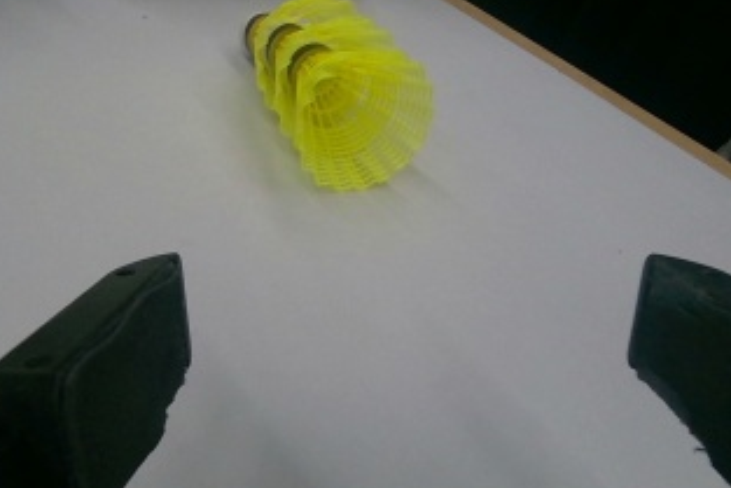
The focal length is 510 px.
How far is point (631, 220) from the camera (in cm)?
28.1
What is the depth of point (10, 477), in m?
0.059
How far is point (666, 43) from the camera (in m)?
1.434
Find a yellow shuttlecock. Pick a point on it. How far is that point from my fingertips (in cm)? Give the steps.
Where the fingertips would meet: pixel (406, 272), depth ~ 11.2 cm
Yellow shuttlecock: pixel (344, 85), depth ~ 24.1 cm
Forward = object depth - fingertip depth = 24.1 - 11.2 = 12.9 cm
Right of the fingertips ~ -1.9 cm
Down from the fingertips ~ -8.1 cm
Distance = sqrt(forward**2 + right**2 + down**2) = sqrt(12.9**2 + (-1.9)**2 + (-8.1)**2) = 15.4 cm
